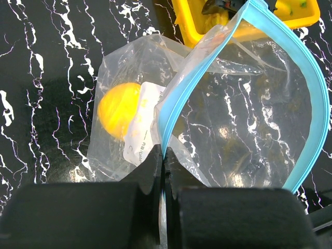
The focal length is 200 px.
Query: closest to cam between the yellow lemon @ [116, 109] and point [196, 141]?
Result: The yellow lemon @ [116, 109] sits closer.
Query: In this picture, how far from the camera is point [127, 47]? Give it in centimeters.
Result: Close to 32.8cm.
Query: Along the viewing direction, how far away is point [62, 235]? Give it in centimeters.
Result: 3.0cm or so.
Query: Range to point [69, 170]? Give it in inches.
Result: It's roughly 11.6in from the lens.
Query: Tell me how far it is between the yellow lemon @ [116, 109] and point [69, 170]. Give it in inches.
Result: It's about 4.8in.
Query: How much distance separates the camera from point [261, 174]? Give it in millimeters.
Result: Around 357mm.
